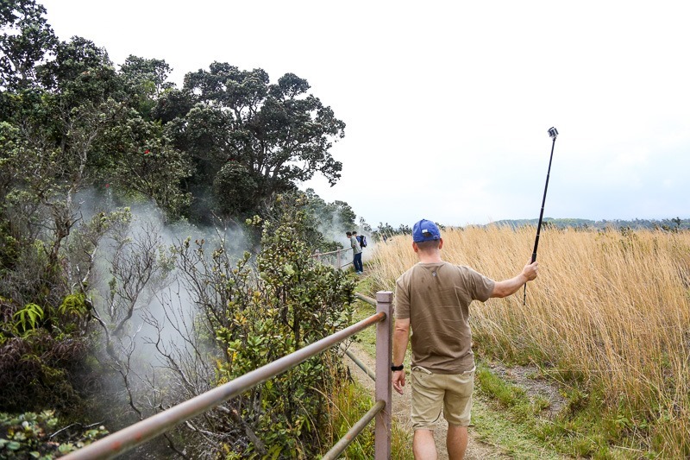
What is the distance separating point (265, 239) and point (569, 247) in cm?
488

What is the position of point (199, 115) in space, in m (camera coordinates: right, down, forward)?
(-6.55, -5.17, 20.20)

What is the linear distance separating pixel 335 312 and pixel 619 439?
2.48 metres

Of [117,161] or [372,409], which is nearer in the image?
[372,409]

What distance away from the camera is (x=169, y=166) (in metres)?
17.5

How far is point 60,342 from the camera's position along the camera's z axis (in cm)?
1053

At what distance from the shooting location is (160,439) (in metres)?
9.98

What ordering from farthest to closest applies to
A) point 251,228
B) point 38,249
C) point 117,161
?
point 251,228
point 117,161
point 38,249

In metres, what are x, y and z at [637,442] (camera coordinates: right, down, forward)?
(2.18, 1.58, 3.33)

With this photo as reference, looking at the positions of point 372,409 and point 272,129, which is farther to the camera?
point 272,129

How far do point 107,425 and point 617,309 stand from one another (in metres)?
10.8

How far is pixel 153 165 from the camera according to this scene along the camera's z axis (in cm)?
1709

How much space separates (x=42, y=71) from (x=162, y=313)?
1060 cm

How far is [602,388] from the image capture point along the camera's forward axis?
390 cm

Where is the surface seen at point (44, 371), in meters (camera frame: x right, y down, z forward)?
(-6.73, 3.17, 10.04)

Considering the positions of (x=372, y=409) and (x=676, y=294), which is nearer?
(x=372, y=409)

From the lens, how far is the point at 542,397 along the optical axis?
4.33 meters

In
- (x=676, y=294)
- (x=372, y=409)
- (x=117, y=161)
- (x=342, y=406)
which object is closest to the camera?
(x=372, y=409)

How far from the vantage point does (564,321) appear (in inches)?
189

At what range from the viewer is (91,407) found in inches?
419

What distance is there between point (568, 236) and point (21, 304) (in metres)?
12.5

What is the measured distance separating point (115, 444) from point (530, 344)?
5.24 metres

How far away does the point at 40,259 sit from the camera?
11758mm
